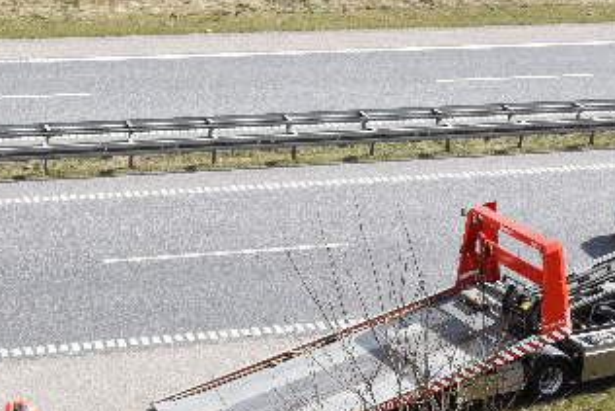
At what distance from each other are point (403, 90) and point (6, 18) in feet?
39.3

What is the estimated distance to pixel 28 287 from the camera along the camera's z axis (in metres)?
21.0

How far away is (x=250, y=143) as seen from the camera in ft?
88.6

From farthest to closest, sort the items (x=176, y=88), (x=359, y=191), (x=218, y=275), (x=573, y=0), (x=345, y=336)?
1. (x=573, y=0)
2. (x=176, y=88)
3. (x=359, y=191)
4. (x=218, y=275)
5. (x=345, y=336)

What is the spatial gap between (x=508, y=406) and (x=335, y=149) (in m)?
11.5

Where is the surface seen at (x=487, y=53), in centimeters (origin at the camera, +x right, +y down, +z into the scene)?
(474, -399, 3690)

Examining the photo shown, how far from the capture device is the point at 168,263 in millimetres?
22191

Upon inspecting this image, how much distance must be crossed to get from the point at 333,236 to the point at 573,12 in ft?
68.7

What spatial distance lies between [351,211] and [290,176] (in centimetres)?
218

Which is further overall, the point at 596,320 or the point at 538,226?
the point at 538,226

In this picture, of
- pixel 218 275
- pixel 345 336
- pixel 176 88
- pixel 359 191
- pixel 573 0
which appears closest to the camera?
pixel 345 336

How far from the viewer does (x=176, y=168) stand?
26.7 m

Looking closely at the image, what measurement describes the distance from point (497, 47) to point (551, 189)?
1149cm

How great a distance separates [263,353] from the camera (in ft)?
64.6

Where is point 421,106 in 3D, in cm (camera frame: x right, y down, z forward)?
(259, -226, 3173)

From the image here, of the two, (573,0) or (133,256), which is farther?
(573,0)

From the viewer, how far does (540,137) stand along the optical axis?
29.9m

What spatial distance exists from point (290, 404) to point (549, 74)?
64.8 feet

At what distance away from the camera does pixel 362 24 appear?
3901 centimetres

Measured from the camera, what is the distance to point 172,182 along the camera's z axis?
85.2 ft

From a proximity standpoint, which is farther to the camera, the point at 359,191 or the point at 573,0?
the point at 573,0

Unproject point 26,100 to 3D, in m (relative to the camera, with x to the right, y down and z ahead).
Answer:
(-6.32, -2.36, 30.59)

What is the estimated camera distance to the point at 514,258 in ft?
62.1
